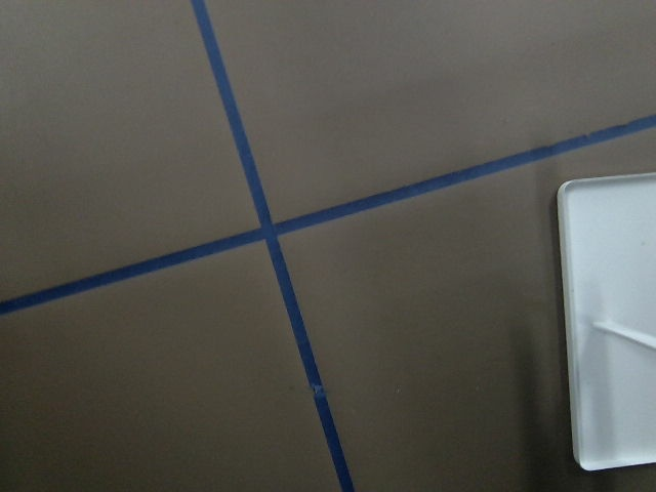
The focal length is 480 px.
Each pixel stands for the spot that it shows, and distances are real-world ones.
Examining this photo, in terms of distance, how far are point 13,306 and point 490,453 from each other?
1.290 ft

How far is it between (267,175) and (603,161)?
26.4 cm

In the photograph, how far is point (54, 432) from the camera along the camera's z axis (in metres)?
0.371

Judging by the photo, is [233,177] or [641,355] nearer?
[233,177]

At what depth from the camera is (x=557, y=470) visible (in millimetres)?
393

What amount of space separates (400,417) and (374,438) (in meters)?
0.026

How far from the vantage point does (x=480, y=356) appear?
0.383 metres

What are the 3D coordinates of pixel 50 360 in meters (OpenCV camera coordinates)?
(-0.214, 0.086, 0.367)

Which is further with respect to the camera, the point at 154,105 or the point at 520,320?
the point at 520,320

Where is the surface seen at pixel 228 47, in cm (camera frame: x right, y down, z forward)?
(-7.5, -15.0, 35.5)

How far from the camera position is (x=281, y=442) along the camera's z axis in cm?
38.0

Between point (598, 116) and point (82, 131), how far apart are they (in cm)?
39.5

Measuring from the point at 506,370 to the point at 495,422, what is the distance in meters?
0.044

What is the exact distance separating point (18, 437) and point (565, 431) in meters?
0.437

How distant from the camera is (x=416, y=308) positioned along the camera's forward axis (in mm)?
378

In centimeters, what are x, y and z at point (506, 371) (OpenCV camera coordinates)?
(14.4, 9.9, 38.5)

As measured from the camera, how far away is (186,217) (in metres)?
0.363

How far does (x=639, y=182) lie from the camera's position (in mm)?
378

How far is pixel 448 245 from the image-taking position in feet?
1.231

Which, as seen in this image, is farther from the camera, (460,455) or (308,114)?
(460,455)

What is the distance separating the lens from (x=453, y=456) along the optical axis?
388 mm
